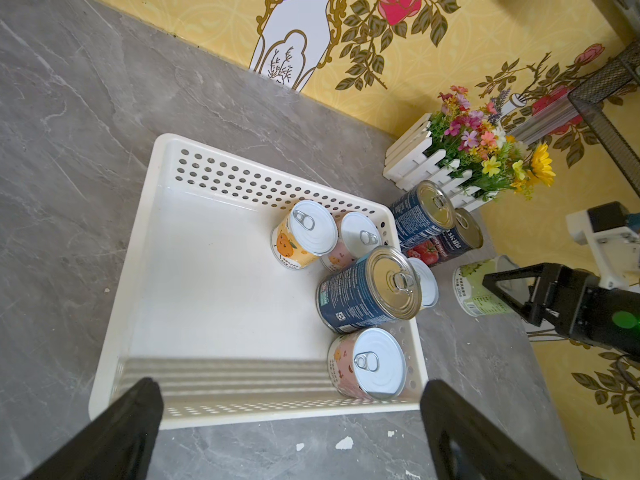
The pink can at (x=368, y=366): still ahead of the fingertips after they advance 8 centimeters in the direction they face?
Yep

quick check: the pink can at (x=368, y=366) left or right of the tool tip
Right

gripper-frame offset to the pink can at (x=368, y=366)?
Right by 9.6 centimeters / down by 18.2 centimeters / forward by 16.1 centimeters

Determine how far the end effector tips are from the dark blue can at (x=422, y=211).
Roughly 40.4 centimeters

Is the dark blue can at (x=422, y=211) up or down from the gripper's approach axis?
Down

